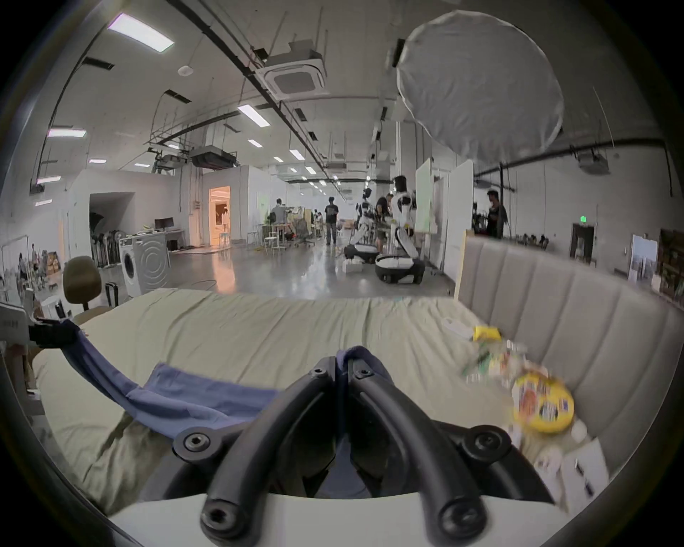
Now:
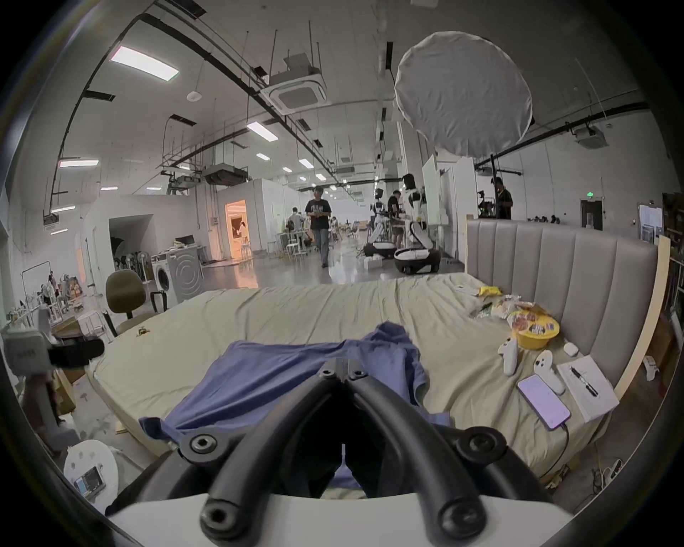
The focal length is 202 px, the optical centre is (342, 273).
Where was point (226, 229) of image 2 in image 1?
[208, 215]
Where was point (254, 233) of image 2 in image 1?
[236, 221]
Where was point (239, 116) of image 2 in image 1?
[233, 97]
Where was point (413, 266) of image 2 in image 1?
[394, 275]
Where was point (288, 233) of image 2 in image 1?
[269, 225]
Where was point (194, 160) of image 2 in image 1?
[183, 139]
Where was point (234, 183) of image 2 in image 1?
[220, 168]
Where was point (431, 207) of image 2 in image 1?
[420, 214]
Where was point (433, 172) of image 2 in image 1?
[427, 178]
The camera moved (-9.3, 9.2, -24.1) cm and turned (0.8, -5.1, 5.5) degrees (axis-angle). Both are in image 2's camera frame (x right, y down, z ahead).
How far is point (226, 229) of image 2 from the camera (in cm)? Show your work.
In image 1: (208, 215)
Lens distortion: too large to triangulate
Estimated depth ≈ 697.3 cm
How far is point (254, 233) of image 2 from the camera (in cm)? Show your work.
In image 1: (236, 221)
Lens distortion: too large to triangulate
Estimated depth ≈ 706.7 cm
